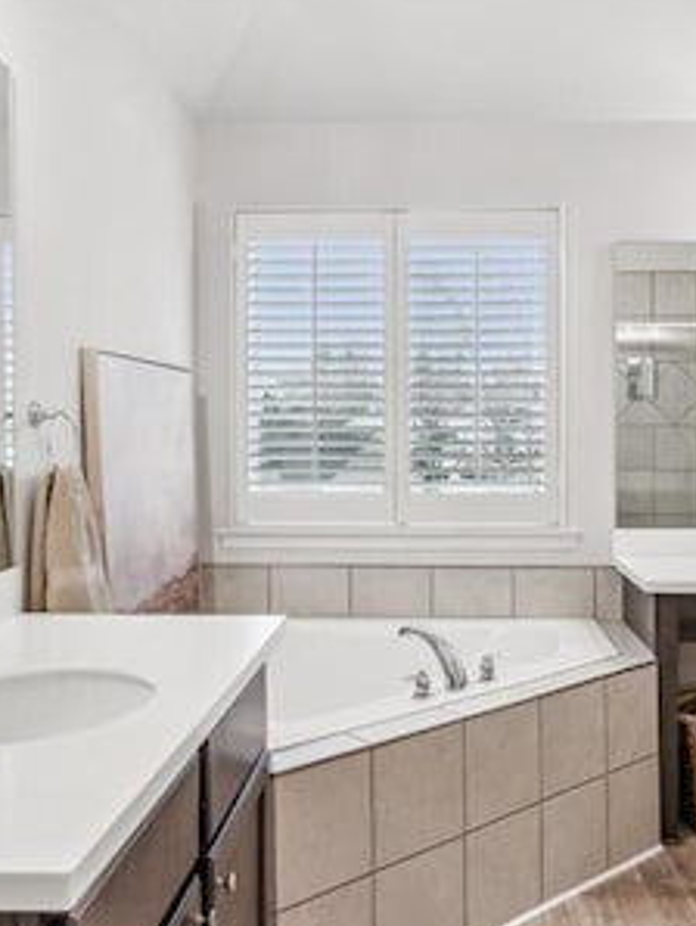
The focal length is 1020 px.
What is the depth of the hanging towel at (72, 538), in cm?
211.3
